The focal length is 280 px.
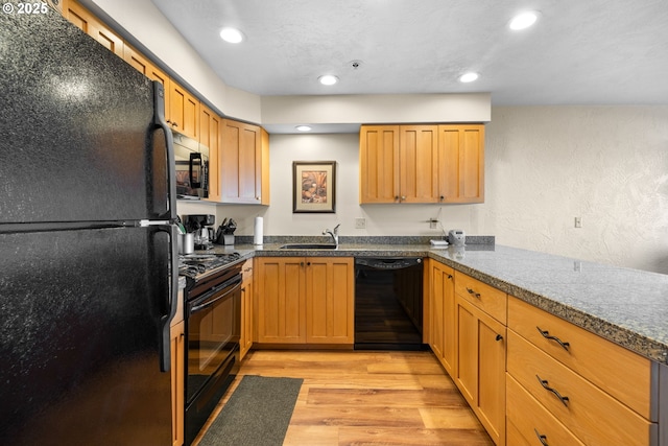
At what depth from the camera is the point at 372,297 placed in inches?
96.7

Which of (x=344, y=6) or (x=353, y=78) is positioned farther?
(x=353, y=78)

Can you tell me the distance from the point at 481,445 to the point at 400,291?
3.71 feet

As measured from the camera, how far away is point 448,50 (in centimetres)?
204

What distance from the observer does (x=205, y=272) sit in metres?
1.55

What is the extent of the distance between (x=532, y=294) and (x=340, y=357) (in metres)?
1.79

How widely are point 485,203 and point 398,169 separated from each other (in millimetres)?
1115

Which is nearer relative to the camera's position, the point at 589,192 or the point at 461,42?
the point at 461,42

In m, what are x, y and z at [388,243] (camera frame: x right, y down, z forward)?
(0.62, 0.23, 3.10)

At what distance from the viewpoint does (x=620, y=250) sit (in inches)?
118

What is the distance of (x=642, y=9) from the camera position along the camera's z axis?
163cm

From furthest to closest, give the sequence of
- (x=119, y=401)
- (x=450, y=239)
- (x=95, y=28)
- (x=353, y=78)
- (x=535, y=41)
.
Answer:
(x=450, y=239) → (x=353, y=78) → (x=535, y=41) → (x=95, y=28) → (x=119, y=401)

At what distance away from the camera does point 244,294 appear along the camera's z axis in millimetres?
2309

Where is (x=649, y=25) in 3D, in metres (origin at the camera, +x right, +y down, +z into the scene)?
(2.02, -1.26, 1.76)

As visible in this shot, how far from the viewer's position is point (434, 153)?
2766mm

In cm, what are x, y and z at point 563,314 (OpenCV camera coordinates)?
(74, 30, 89)

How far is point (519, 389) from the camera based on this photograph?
3.78 feet

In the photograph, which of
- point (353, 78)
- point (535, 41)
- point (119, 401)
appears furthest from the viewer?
point (353, 78)

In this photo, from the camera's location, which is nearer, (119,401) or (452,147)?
(119,401)

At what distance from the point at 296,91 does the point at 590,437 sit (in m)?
2.91

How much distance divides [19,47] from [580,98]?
13.1 ft

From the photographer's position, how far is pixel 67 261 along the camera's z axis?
0.61 m

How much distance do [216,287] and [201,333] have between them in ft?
0.88
